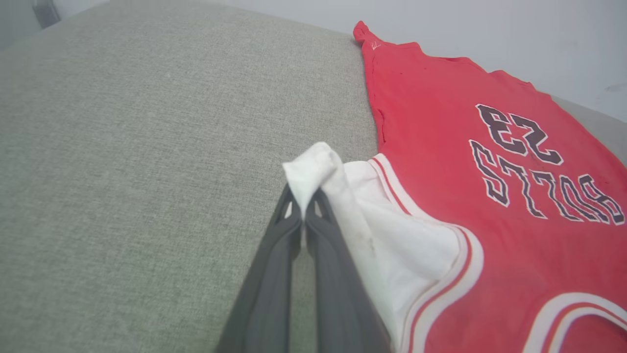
- Which has the larger depth value, pixel [398, 196] or pixel [512, 21]? Return JSON.
- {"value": "pixel [512, 21]"}
- Determine the distance from pixel [132, 336] to pixel [398, 196]. Report lengths in centimeters. Return JSON.
- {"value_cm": 17.5}
- How far is pixel [208, 141] from me, looking through this camera, in centimeters? Return JSON.
- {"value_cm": 17.9}
- Depth to pixel [477, 180], please. Report lengths in centimeters. Return JSON.
- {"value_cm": 20.6}
- Is pixel [52, 76] more remote from the camera than pixel [271, 270]? Return JSON.
- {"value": true}
- Estimate how far from the lens pixel [132, 336] is. Report lengths in centimeters. Return JSON.
- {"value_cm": 11.2}
